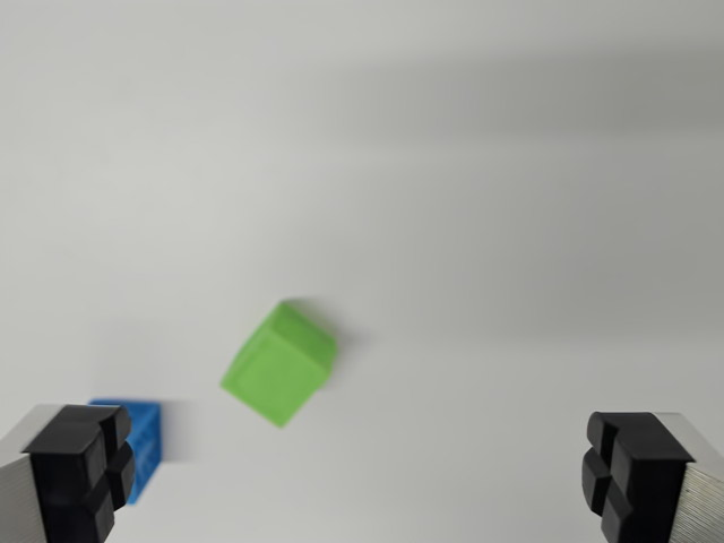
Prompt: The small blue plastic cube at pixel (141, 441) — depth (meters)? Just the number.
Response: 0.420

Prompt: How far into the scene is the plain white counter at pixel (475, 170), counting from the camera (meters)? Just the number.
Response: 0.401

Prompt: Estimate, in the real 3D scene, the distance from the point at (561, 327) to the plain white counter at pixel (475, 170). Use meters. Just the number.
Response: 0.136

Prompt: Say the depth of the point at (389, 232). Use meters. Just the number.
Response: 0.413

Prompt: does the camera sit more than 1 metre from the point at (462, 129)
Response: Nope

Prompt: Tell me the distance from the viewpoint to the small bright green plastic cube at pixel (281, 363). Use meters. Just the number.
Response: 0.384

